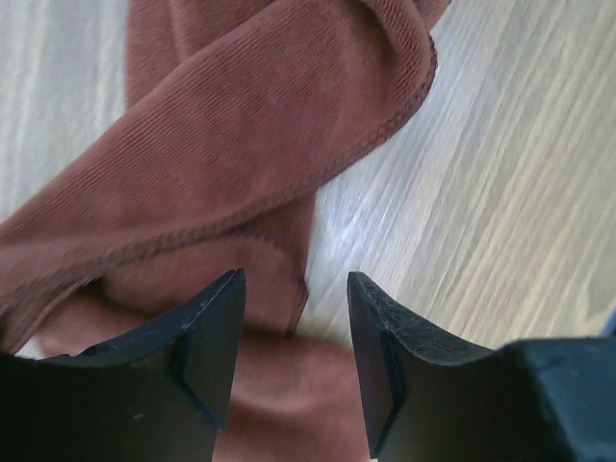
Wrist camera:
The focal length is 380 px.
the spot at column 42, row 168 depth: 16.5 cm
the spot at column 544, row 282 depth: 21.7 cm
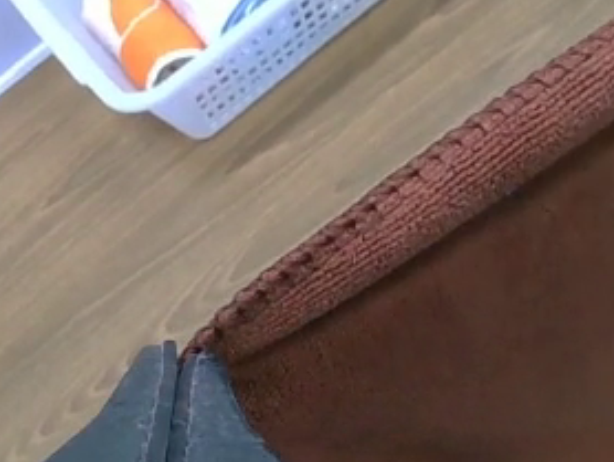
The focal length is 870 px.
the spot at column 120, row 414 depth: 10.6 cm
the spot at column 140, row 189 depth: 65.3 cm
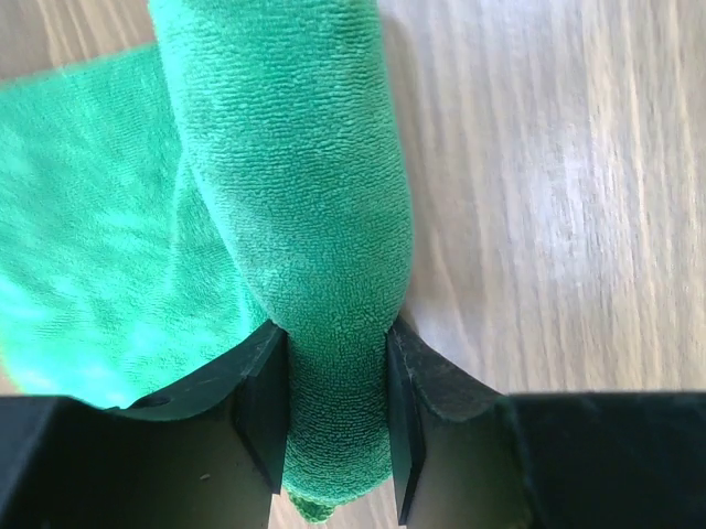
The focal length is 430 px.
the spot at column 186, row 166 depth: 15.2 cm
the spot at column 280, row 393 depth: 11.9 cm
